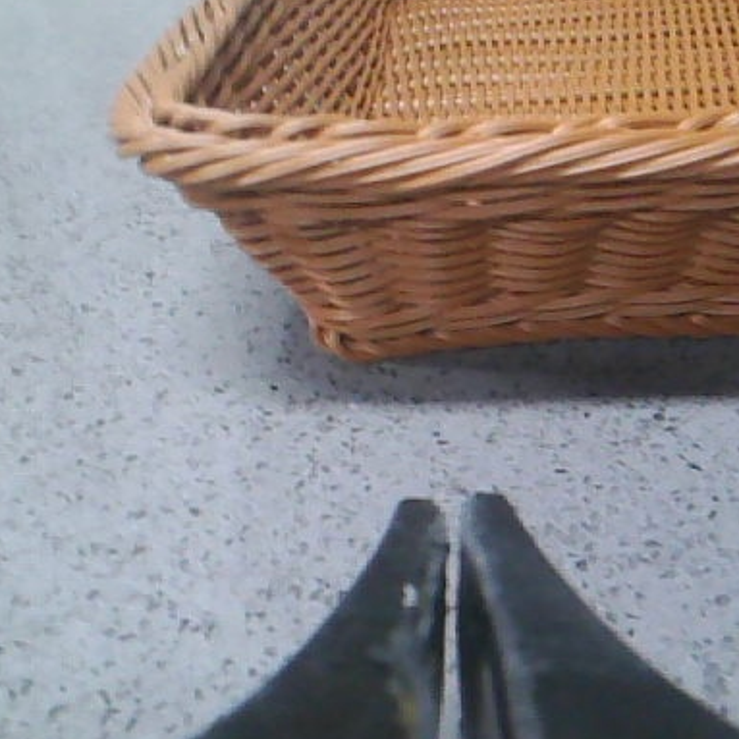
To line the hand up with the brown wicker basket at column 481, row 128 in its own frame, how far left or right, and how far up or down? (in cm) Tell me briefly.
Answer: Go 0.8 centimetres to the right and 4.7 centimetres up.
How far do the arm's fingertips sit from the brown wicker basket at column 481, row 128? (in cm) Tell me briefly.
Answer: Close to 9.5 centimetres.
